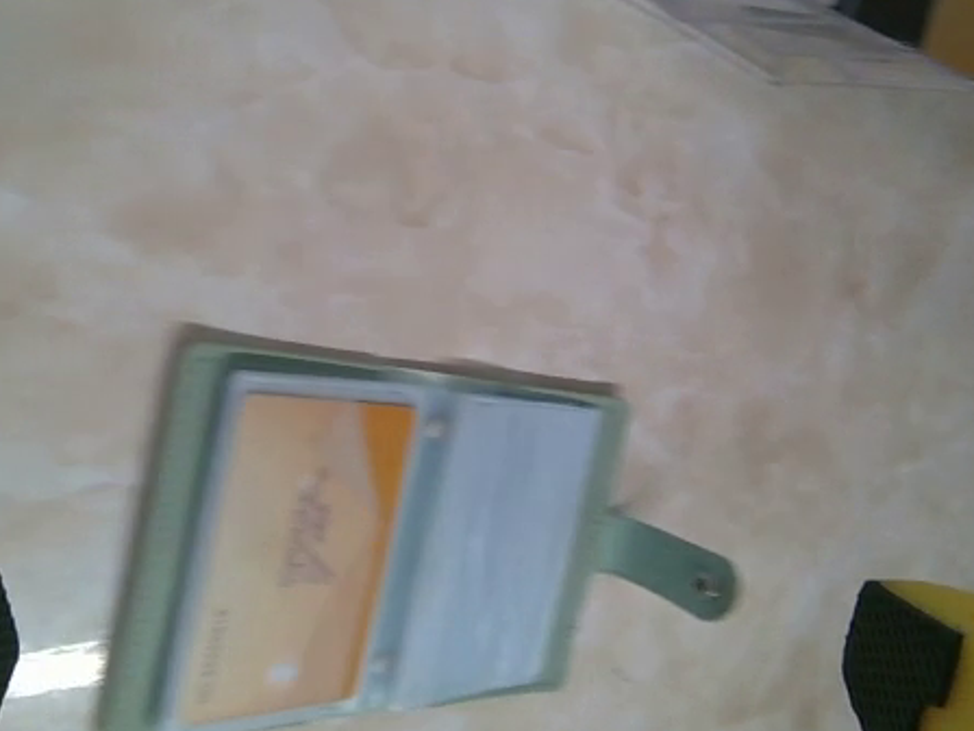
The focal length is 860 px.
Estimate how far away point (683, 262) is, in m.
0.304
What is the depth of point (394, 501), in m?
0.239
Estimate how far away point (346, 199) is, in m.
0.225
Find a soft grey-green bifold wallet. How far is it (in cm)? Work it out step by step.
Position in the image: (503, 527)
Endpoints: (408, 709), (456, 367)
Size in pixels = sqrt((456 - 408)**2 + (709 - 367)**2) = 345 px
True size ~ 10.5 cm
Distance from the camera = focal length * true size / size in pixels = 860 * 10.5 / 345 = 26.2 cm
